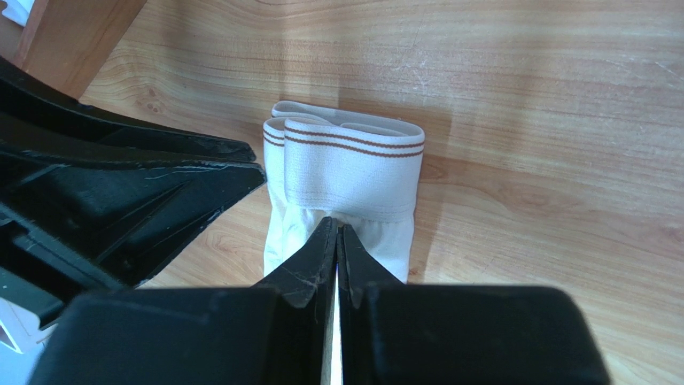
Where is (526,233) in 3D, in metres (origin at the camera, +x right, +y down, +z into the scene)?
(0.080, 0.018, 0.146)

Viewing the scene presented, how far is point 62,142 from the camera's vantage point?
12.0 centimetres

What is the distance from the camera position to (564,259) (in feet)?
0.467

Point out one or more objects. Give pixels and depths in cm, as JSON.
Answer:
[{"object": "underwear", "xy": [387, 235], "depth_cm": 14.5}]

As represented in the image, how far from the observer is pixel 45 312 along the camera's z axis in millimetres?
133

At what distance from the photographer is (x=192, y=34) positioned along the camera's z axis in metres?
0.191

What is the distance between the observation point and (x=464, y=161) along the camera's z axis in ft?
0.482

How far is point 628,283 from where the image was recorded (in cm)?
13.4

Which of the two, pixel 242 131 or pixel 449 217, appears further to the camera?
pixel 242 131

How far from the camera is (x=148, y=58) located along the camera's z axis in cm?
21.5

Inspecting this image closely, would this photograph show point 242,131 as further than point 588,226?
Yes

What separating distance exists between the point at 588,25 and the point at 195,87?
19.2cm

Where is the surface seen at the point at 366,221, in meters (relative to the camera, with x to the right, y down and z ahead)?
(0.012, 0.013, 0.143)

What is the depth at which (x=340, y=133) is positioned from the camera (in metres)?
0.132

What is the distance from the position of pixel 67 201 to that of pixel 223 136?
0.095 metres

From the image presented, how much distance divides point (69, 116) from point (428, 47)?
0.494 ft

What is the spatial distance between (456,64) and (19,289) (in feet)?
0.600

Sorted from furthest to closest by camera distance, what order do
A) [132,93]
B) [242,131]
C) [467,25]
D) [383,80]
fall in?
[132,93] → [242,131] → [383,80] → [467,25]
